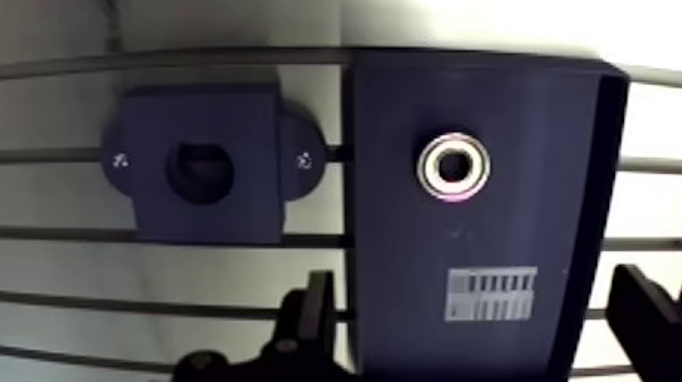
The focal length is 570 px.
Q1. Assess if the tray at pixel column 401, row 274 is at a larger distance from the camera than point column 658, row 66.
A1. yes

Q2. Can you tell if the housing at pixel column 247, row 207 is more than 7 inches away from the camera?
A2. yes

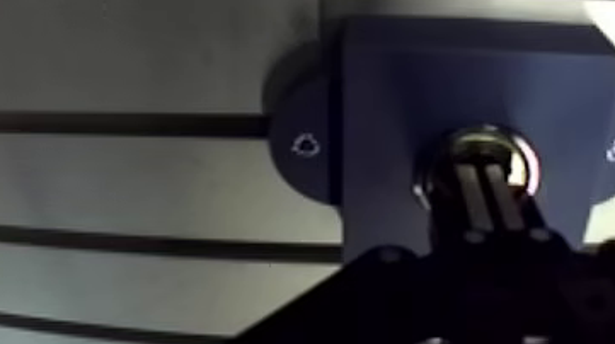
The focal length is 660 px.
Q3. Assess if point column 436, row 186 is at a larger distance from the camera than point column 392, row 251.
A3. yes

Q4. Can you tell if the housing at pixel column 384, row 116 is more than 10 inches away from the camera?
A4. no

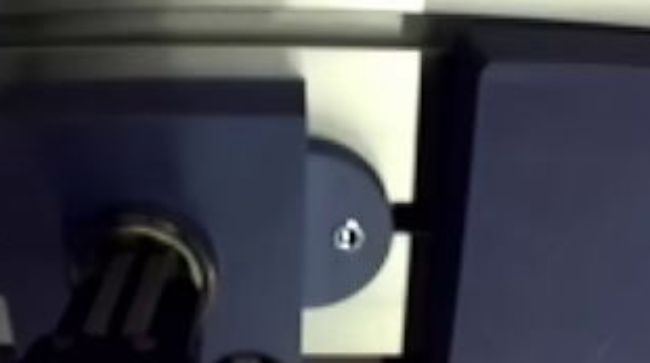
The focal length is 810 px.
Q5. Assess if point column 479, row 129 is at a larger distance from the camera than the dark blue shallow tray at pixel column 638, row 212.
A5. no

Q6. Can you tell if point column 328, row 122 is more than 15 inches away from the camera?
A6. no

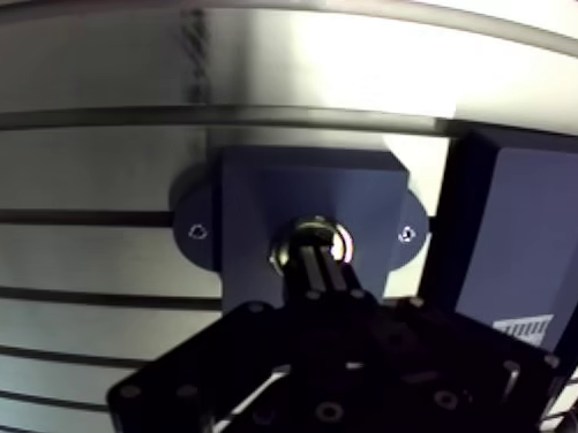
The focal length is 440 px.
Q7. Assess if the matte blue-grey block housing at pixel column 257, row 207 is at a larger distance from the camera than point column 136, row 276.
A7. no

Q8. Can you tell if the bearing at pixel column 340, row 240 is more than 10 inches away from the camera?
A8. no

